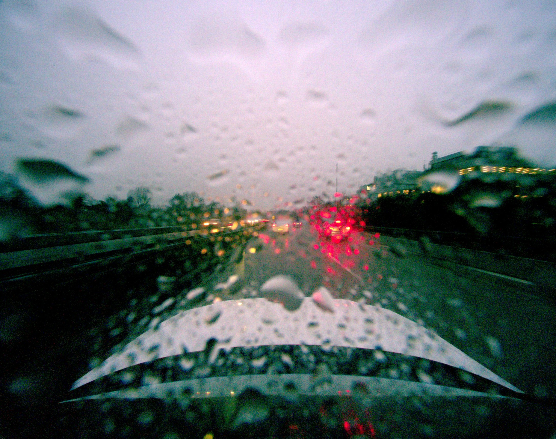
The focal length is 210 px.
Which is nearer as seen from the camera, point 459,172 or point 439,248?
point 439,248

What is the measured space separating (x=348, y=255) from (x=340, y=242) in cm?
101

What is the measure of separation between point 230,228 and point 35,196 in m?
67.7

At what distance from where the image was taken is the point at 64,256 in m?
3.57

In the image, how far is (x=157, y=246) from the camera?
18.6 ft

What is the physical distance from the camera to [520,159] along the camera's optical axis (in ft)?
42.9

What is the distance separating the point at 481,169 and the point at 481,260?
10.9m

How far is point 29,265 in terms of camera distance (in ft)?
11.0

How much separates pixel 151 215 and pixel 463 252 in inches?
2104

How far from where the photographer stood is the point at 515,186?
13331mm

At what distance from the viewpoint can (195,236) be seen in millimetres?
9437

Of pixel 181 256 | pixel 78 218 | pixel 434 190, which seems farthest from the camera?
pixel 78 218

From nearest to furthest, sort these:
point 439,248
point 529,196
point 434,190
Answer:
point 439,248, point 529,196, point 434,190

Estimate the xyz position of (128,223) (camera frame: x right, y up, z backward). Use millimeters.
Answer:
(-30222, -967, -40921)

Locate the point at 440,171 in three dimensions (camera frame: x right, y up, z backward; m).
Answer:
(46.26, 13.51, -60.59)

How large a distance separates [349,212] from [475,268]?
26.9 ft

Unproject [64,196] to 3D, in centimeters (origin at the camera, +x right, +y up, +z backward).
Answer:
(-5743, 583, -5499)

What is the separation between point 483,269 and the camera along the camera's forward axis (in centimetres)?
615

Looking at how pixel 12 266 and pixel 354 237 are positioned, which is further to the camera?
pixel 354 237

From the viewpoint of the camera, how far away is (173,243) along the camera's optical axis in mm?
6742

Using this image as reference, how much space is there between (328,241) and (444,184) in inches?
554

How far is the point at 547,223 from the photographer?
11.7 metres

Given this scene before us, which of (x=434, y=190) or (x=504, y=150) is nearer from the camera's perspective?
(x=504, y=150)
